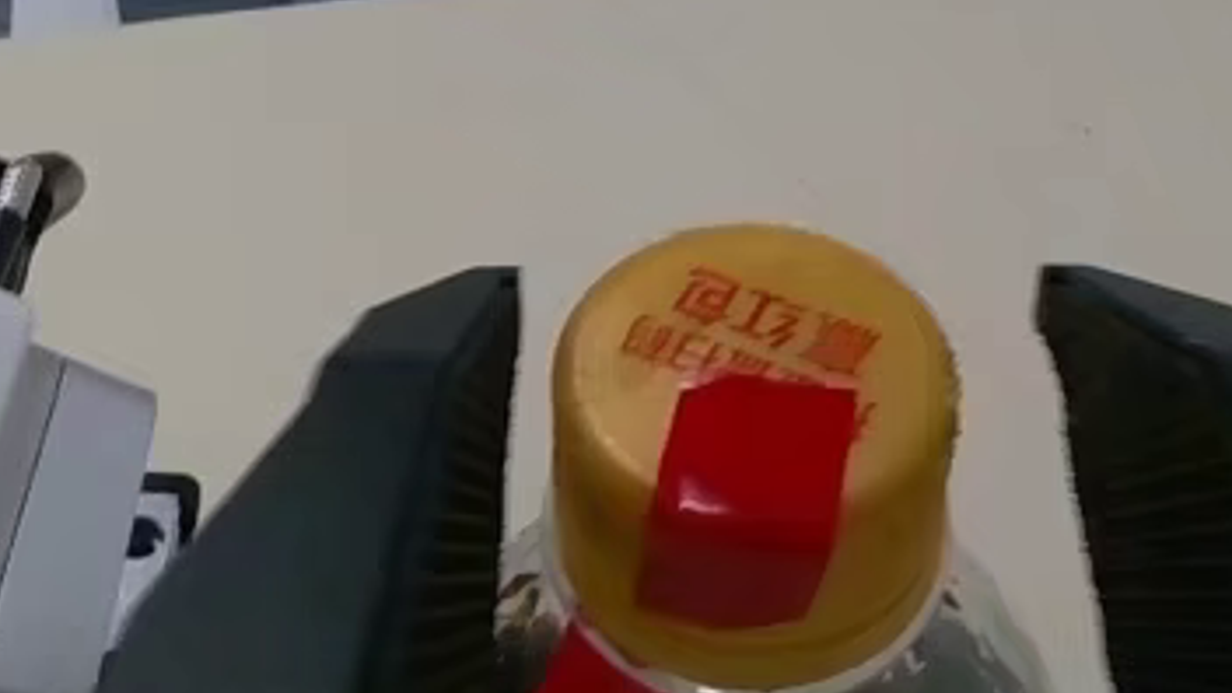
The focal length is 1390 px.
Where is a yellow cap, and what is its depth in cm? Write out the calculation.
Pixel: (785, 302)
Opposite edges: (756, 225), (756, 687)
Size in the image = 687 - 225 = 462 px
Real size ≈ 2.9 cm
Distance from the camera = focal length × real size / size in the image = 1390 × 2.9 / 462 = 8.7 cm
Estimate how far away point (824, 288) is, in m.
0.09
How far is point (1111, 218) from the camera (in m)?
0.48
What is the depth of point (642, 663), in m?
0.08
